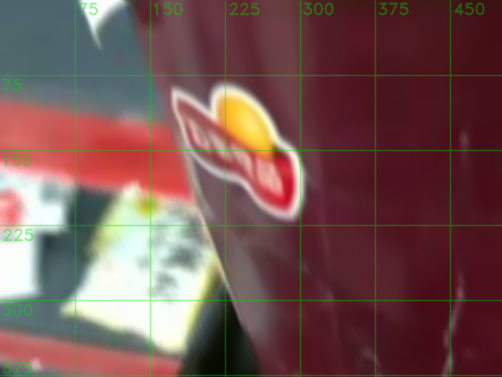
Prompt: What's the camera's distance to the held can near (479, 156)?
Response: Its depth is about 1.7 inches.

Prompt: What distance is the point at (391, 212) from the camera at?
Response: It's about 1.9 inches away.

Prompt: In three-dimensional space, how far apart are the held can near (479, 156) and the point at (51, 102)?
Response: Around 12.5 inches, point to point.

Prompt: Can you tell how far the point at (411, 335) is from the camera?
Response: Estimated at 2.2 inches.

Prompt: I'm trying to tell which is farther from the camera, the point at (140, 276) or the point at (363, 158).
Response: My answer is the point at (140, 276).

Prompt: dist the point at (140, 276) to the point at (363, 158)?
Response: Estimated: 27.3 inches.

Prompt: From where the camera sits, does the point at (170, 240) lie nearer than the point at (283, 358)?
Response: no

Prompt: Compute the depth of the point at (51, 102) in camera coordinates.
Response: I'd say 13.4 inches.

